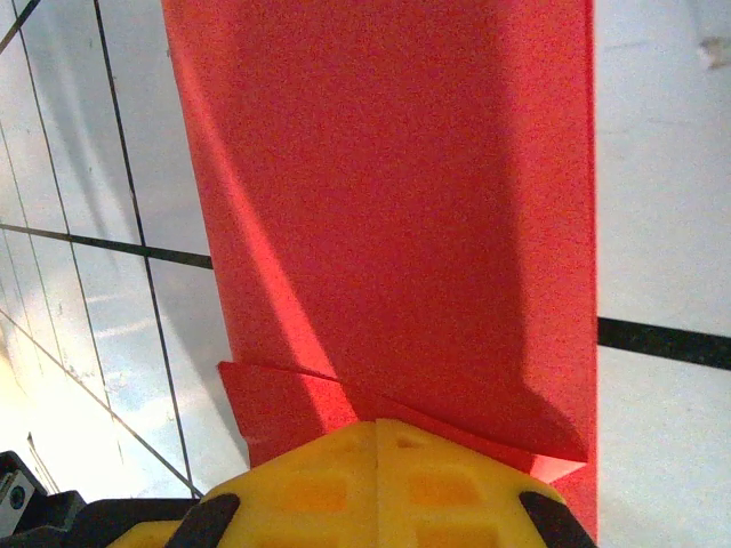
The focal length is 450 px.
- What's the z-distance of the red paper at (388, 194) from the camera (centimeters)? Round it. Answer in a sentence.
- The red paper at (388, 194) is at a depth of 8 cm.
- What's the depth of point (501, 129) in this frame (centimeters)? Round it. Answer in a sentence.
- Point (501, 129) appears at a camera distance of 6 cm.
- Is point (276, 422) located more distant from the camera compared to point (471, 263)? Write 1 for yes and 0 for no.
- 1
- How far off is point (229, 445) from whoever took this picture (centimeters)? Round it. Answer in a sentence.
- In camera coordinates, point (229, 445) has a depth of 15 cm.
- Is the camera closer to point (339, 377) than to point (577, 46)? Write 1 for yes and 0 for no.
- 0
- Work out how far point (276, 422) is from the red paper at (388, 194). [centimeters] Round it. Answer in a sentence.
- Going straight from point (276, 422) to the red paper at (388, 194) covers 7 cm.
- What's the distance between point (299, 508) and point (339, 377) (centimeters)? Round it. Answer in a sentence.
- Between point (299, 508) and point (339, 377), the distance is 4 cm.
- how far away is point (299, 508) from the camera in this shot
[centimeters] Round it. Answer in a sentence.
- Point (299, 508) has a depth from the camera of 7 cm.
